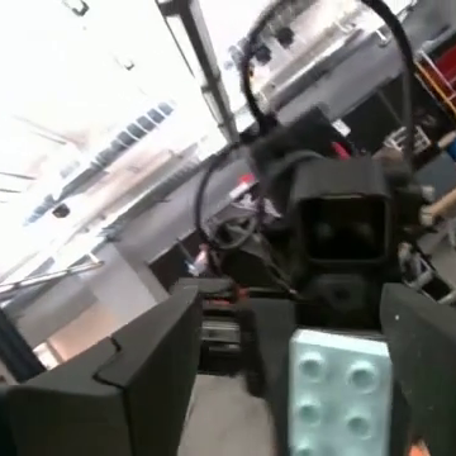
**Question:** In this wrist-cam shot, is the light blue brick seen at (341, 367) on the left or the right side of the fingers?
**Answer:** Right

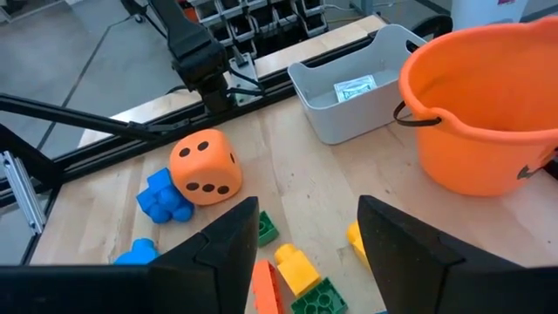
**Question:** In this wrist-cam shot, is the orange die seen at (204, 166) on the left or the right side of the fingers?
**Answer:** Left

